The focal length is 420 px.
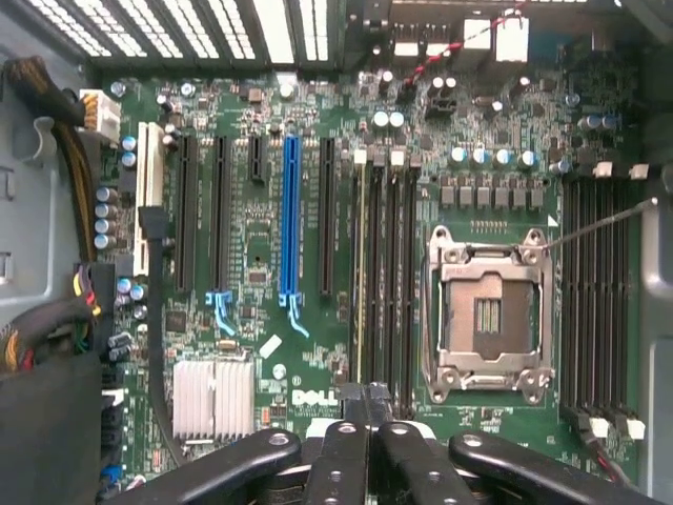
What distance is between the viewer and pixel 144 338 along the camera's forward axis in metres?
0.24

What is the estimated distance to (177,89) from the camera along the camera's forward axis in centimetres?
24.6

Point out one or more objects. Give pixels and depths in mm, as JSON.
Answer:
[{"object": "motherboard", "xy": [263, 241], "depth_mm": 244}, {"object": "empty processor socket", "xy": [488, 316], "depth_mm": 241}]

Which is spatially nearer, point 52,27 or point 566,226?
point 52,27

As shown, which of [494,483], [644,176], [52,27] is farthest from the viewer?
[644,176]

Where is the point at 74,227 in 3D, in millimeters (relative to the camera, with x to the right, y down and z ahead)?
(-149, -17, 235)

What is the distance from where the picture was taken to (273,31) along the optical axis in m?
0.21

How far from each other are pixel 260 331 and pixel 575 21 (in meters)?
0.25

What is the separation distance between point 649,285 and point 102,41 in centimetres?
33.6

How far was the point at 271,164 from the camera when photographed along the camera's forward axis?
245 millimetres

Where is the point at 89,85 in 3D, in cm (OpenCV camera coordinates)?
(-14.6, -10.2, 24.4)

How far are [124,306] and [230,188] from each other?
0.307ft

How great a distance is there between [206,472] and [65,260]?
193 millimetres

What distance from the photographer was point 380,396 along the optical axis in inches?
5.65

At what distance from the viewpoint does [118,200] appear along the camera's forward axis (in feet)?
0.80

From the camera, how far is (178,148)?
237 mm

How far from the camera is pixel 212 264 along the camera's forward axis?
0.775ft
